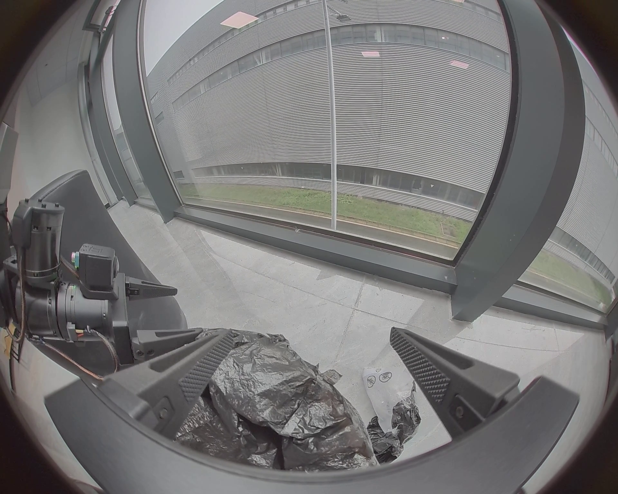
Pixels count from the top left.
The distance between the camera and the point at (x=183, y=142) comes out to 59 centimeters.
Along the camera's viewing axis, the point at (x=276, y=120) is 40 centimeters out.
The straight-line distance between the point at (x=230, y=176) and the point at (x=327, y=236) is 46 centimeters.
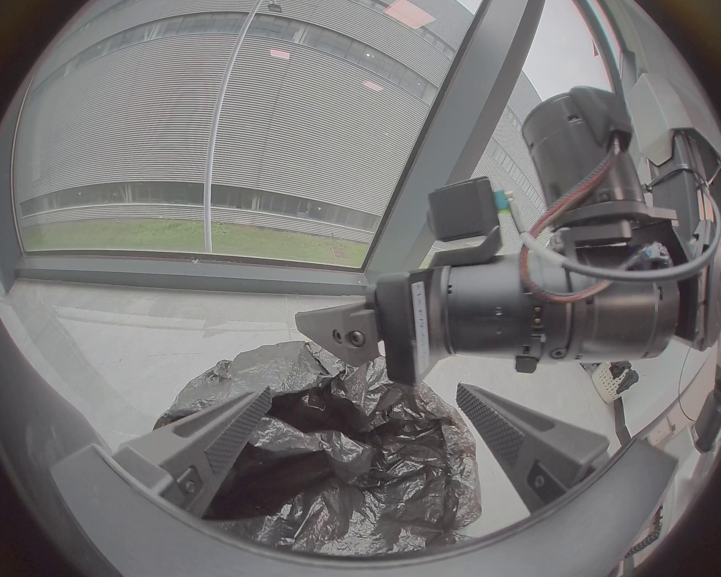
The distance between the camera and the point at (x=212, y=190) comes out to 38 centimeters.
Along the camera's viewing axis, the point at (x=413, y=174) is 46 centimeters out.
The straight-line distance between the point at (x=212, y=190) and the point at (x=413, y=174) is 50 centimeters.
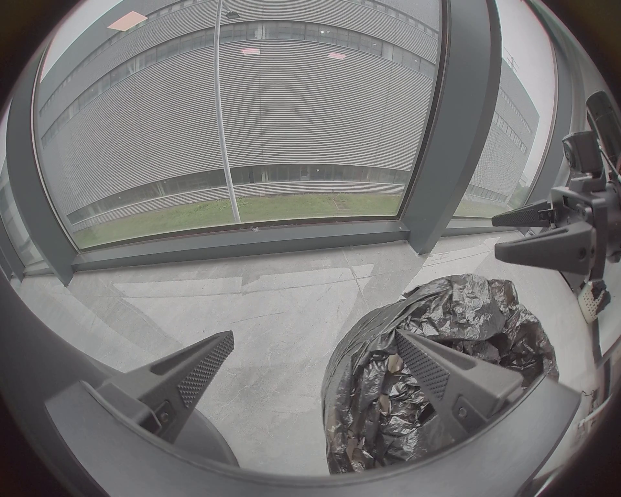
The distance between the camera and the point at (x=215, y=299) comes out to 35 centimeters.
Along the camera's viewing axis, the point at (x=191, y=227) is 45 centimeters out.
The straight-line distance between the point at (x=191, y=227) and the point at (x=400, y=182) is 69 centimeters.
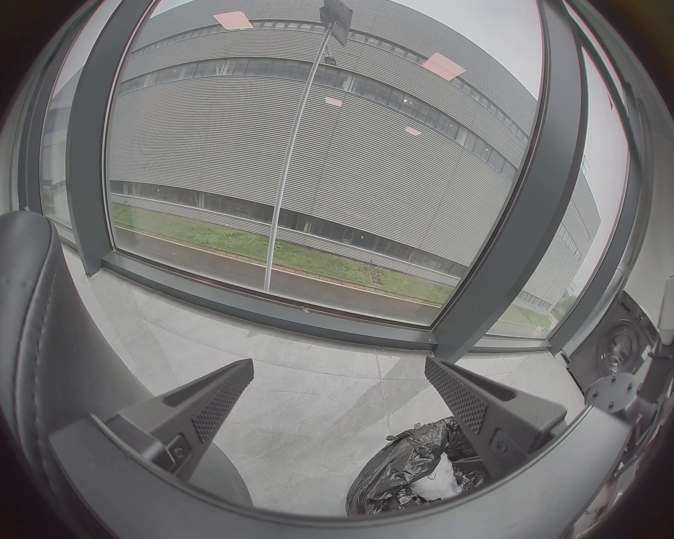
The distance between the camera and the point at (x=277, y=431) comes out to 30 centimeters.
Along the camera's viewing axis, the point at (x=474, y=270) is 54 centimeters out.
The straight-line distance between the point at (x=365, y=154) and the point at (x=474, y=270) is 51 centimeters.
